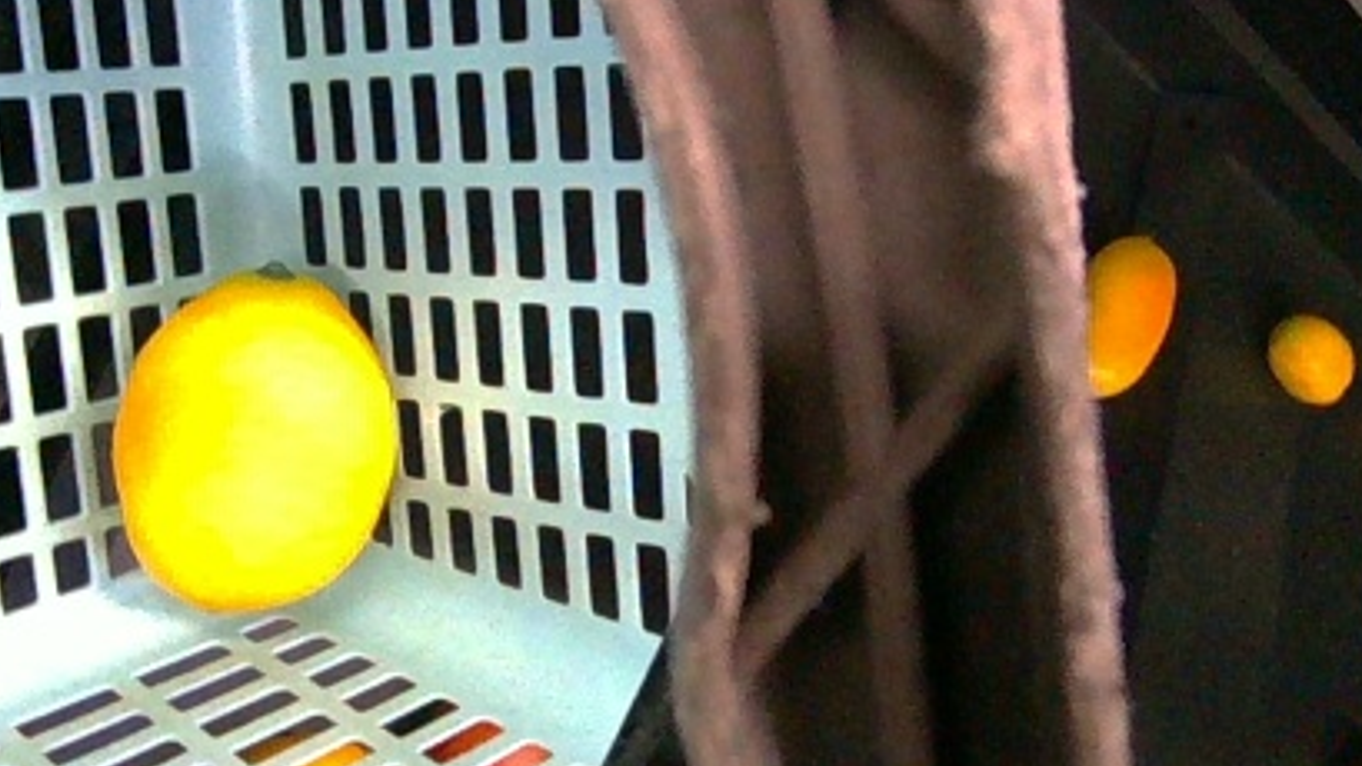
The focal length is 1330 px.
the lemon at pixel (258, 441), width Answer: 0.063 meters
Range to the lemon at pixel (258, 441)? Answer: 0.296 meters
